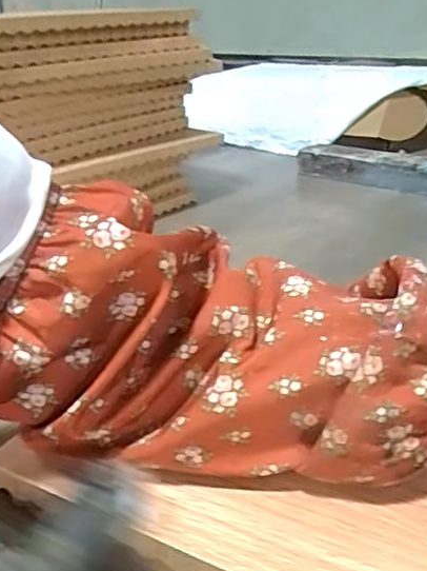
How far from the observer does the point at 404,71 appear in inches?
39.24

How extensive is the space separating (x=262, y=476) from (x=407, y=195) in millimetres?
602

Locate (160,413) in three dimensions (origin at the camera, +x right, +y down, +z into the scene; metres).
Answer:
(-0.023, 0.056, 0.272)

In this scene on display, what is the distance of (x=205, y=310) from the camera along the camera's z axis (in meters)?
0.263

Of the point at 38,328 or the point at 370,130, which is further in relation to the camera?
the point at 370,130

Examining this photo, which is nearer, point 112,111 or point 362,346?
point 362,346

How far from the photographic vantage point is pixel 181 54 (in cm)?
69.7

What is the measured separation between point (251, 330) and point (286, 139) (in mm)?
804

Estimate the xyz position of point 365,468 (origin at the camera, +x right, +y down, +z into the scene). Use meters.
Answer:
(0.059, 0.070, 0.237)

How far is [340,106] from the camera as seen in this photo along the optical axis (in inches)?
37.59

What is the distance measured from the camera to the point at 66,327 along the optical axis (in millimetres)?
234

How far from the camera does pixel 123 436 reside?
273 mm

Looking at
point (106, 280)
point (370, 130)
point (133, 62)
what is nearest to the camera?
point (106, 280)

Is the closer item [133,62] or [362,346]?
[362,346]

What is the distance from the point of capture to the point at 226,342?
267mm

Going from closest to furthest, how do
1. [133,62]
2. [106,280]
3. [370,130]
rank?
[106,280] → [133,62] → [370,130]

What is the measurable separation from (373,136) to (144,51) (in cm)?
43.1

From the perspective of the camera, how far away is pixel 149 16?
674 millimetres

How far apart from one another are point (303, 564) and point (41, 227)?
0.160 m

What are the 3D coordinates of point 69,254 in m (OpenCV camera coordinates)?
(-0.053, -0.012, 0.231)

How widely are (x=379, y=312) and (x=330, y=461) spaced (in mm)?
64

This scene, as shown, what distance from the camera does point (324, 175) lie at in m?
0.868

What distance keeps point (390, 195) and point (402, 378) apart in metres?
0.595
